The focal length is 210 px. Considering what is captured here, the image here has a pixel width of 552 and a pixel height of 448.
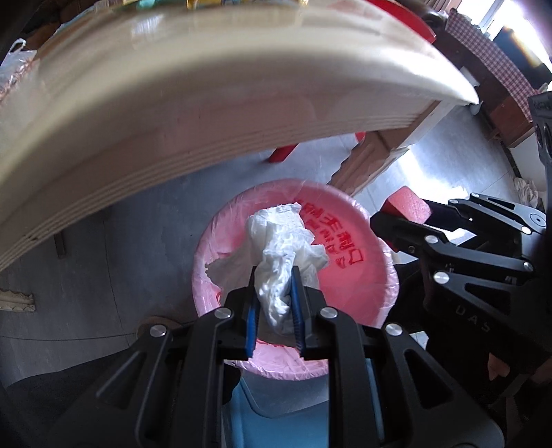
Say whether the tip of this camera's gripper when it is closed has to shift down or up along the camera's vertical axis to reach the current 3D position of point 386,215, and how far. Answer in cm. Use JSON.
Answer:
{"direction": "up", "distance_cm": 3.9}

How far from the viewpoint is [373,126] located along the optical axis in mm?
214

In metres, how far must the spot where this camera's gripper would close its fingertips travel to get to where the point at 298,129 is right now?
0.12

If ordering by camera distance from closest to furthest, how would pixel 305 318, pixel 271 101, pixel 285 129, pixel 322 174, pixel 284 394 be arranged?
pixel 305 318
pixel 271 101
pixel 285 129
pixel 284 394
pixel 322 174

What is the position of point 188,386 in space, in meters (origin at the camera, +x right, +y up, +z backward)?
(-0.024, -0.045, -0.041)

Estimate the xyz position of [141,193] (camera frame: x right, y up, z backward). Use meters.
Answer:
(-0.383, 0.080, -0.513)

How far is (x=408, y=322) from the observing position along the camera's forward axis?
0.29 m

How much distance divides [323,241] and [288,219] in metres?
0.27

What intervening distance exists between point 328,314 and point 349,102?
0.15m

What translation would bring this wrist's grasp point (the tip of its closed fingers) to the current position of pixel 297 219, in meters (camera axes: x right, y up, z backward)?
(0.014, 0.037, -0.007)

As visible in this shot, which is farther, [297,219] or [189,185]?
[189,185]

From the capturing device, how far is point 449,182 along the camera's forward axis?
731 millimetres

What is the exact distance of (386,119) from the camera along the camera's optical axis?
200 millimetres

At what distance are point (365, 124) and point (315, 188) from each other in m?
0.11

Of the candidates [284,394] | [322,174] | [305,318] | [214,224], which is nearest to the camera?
[305,318]

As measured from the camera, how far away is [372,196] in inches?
24.38

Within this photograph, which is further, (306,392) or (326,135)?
(306,392)

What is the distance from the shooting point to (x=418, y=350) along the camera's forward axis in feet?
0.17

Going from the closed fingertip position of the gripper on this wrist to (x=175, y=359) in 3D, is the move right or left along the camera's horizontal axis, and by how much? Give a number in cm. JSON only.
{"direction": "left", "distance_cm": 3.8}

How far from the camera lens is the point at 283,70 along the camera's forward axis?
92 millimetres

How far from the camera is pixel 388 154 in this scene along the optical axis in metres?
0.32

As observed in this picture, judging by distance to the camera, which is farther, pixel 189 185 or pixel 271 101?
pixel 189 185

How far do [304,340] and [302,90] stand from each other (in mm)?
130

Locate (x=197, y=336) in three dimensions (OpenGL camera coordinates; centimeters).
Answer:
(-2.7, -4.0, -6.2)

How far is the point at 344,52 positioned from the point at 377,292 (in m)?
0.28

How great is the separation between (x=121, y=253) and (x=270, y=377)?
19.66 inches

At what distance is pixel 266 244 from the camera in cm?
11.1
